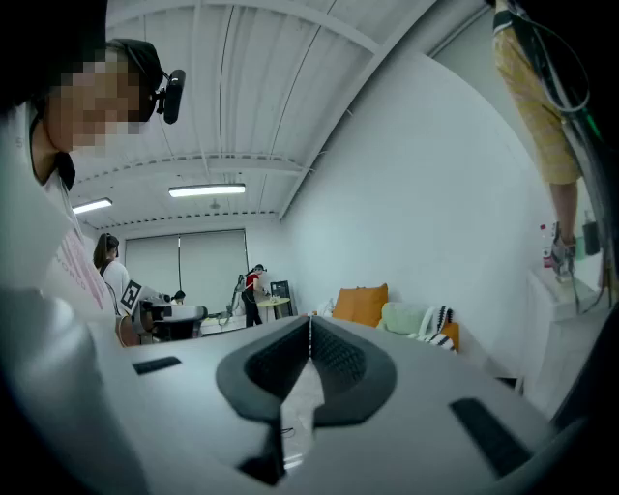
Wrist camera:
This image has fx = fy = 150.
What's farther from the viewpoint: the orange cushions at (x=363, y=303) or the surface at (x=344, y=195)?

the surface at (x=344, y=195)

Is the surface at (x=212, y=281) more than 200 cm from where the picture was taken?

yes

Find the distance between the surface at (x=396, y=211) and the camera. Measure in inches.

42.3 in

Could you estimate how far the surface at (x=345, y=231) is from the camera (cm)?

170.9 cm

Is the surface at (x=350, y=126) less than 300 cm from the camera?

yes

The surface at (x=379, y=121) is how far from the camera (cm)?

103.2 cm

